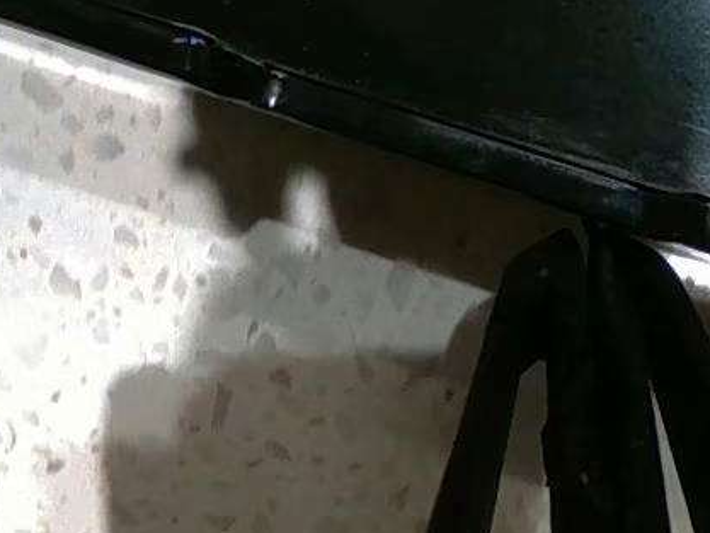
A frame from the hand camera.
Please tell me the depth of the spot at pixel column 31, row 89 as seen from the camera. 16cm
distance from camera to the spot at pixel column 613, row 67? 14cm
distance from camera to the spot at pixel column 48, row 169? 16cm
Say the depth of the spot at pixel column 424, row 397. 15cm
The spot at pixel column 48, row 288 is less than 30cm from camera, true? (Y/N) Y
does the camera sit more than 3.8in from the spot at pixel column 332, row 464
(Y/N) Y
